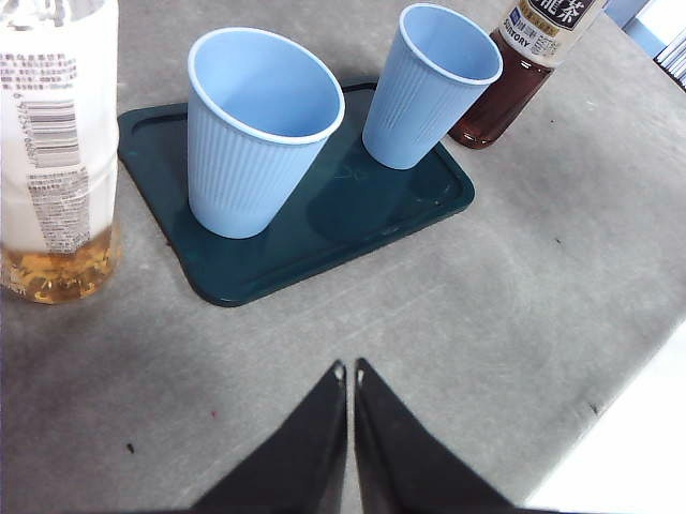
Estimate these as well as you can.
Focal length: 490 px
1. what's the gap in depth from the point at (177, 189) to the point at (467, 57)
A: 1.9 centimeters
B: 3.3 centimeters
C: 1.1 centimeters
D: 5.8 centimeters
D
2. What depth does the camera see the point at (150, 21) at?
A: 64.3 centimeters
B: 41.0 centimeters
B
3. How far does the camera sit from the point at (398, 171)?
A: 11.7 centimeters
B: 22.3 centimeters
C: 42.3 centimeters
C
